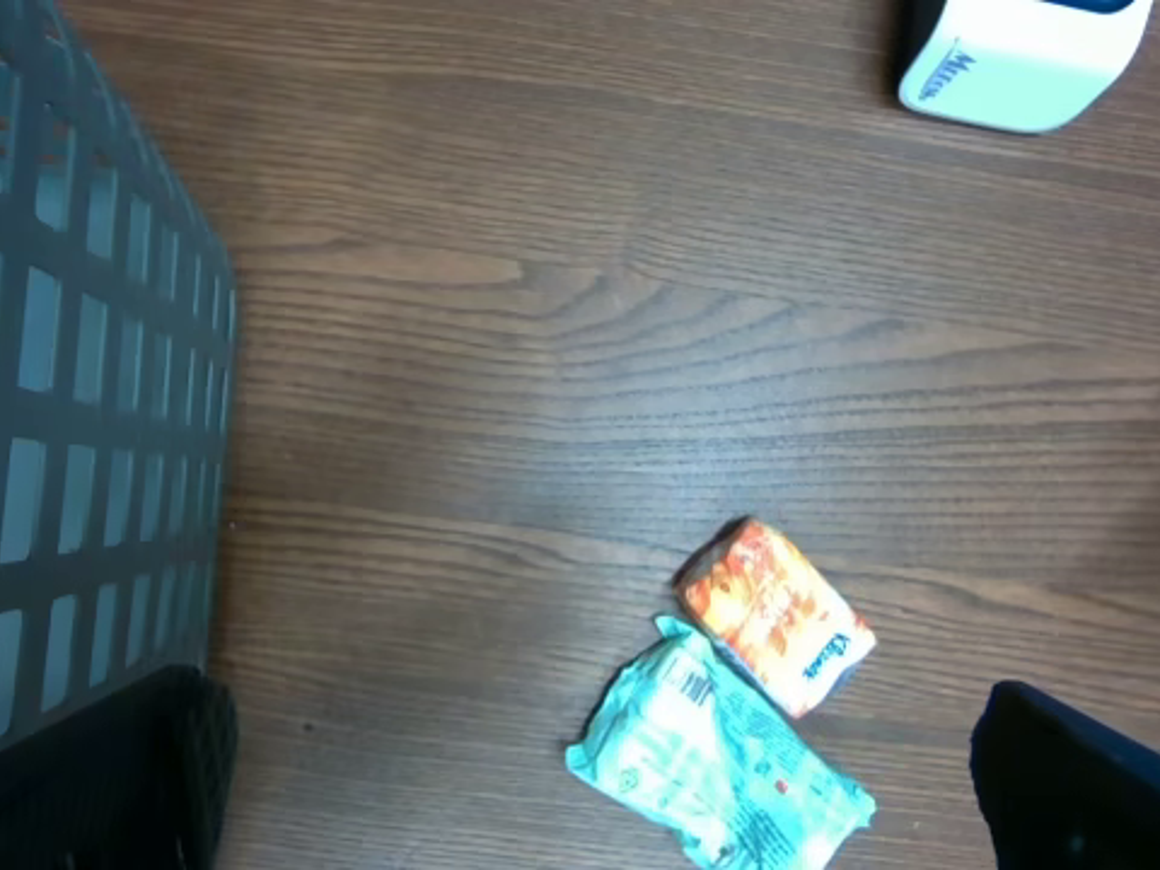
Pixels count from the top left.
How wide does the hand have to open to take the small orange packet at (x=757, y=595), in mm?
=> About 51mm.
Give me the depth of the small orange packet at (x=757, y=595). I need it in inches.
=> About 13.3in.
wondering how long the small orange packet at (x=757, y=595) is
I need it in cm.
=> About 8.0cm.
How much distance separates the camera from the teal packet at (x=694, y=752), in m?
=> About 0.336m.
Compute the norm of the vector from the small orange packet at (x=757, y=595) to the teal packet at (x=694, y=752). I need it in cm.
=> About 7.2cm.
